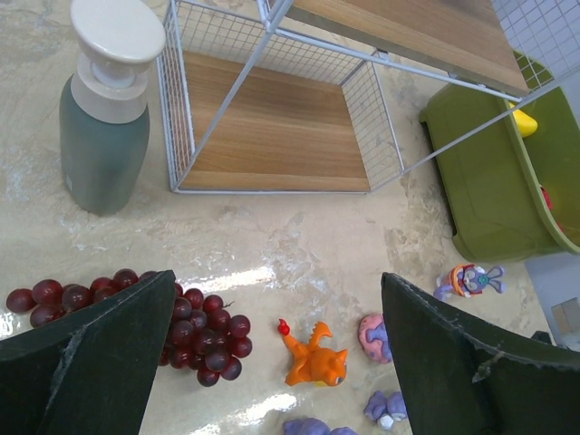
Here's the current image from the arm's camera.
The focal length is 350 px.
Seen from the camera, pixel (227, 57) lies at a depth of 48.0 centimetres.
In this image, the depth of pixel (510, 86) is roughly 33.3 centimetres.
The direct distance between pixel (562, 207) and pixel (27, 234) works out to 85.8 centimetres.
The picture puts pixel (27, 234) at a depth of 31.1 centimetres.
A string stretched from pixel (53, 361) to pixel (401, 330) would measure 9.8 centimetres.
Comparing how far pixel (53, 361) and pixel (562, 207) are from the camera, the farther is pixel (562, 207).
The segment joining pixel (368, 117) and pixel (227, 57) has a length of 26.8 centimetres.
